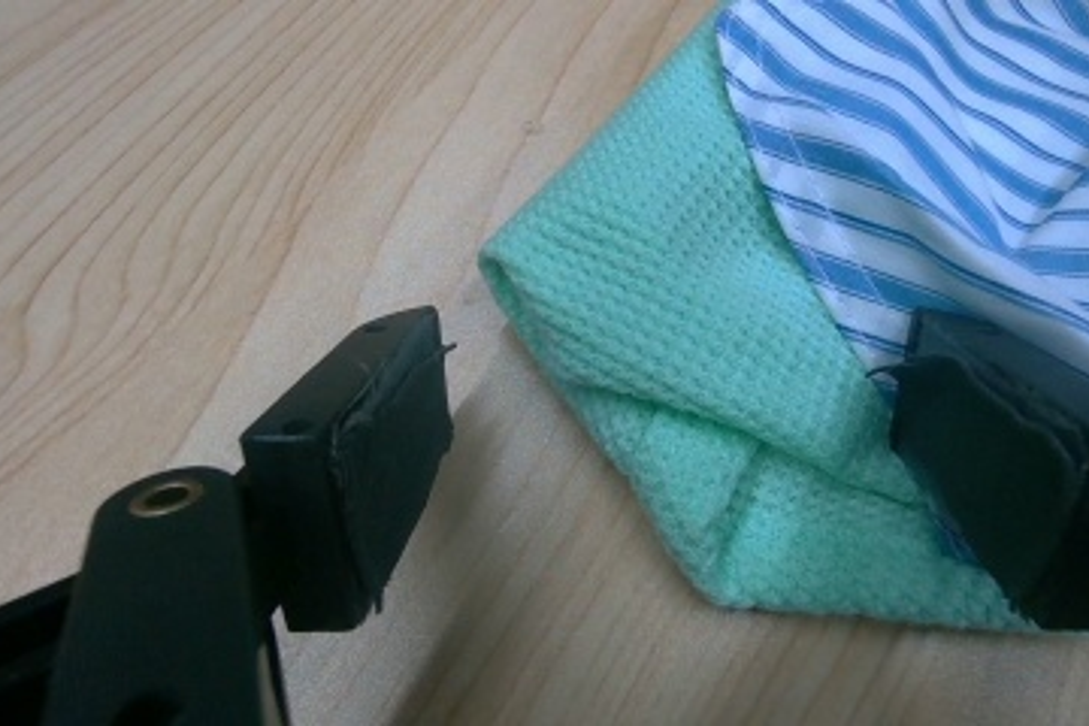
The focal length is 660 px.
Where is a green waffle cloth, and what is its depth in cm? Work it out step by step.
Pixel: (660, 300)
Opposite edges: (611, 459), (839, 339)
Span in the image = √((839 - 611)² + (459 - 339)²) = 258 px
Real span ≈ 3.5 cm
Depth = focal length · real span / span in the image = 660 · 3.5 / 258 = 9.0 cm
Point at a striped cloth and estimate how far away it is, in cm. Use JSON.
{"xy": [1014, 176], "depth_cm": 10.6}
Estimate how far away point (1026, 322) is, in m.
0.082
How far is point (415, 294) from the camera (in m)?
0.116
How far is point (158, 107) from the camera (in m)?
0.133
